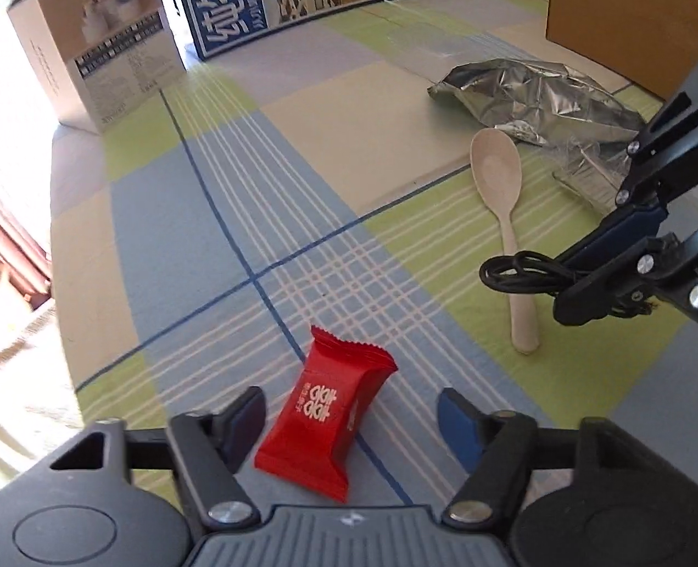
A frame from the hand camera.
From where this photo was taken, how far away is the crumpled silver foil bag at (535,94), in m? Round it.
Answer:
0.24 meters
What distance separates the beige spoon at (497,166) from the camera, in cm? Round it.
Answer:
24 centimeters
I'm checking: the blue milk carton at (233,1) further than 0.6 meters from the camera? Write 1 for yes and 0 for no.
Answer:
0
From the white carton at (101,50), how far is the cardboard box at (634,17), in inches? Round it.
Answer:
21 inches
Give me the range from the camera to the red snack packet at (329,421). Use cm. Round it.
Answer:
15 centimeters
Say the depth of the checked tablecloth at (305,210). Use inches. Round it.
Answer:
10 inches
